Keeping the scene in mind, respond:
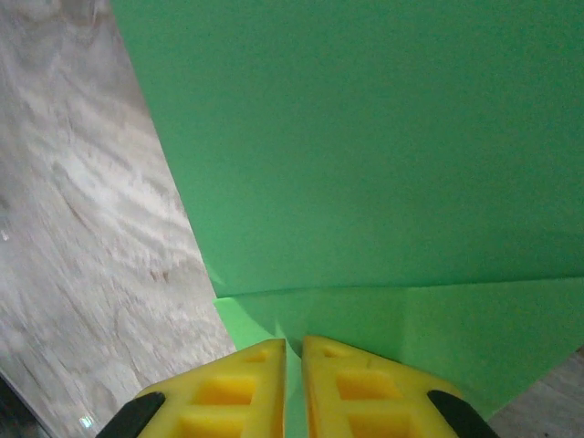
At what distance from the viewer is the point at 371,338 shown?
0.261ft

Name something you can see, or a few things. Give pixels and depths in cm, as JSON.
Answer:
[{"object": "paper", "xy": [365, 137], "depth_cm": 7.0}]

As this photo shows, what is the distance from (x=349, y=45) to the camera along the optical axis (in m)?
0.068

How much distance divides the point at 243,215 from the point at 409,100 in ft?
0.160

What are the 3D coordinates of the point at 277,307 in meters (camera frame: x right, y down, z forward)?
(-0.004, 0.023, 0.093)

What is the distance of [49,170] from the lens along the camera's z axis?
0.163 m

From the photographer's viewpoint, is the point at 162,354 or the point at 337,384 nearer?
the point at 337,384

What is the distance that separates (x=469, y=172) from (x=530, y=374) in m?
0.039

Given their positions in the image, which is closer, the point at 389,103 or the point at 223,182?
the point at 389,103

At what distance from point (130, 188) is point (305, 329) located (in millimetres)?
82

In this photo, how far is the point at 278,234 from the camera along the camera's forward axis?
8.7 cm

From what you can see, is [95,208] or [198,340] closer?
[198,340]

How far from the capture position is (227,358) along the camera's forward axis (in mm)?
79

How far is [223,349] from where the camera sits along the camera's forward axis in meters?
0.117

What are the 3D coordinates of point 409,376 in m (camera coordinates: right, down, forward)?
(0.023, 0.031, 0.069)

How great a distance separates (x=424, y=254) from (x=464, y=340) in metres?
0.018

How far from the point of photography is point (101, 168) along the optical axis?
5.35 inches

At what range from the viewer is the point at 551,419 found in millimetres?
64
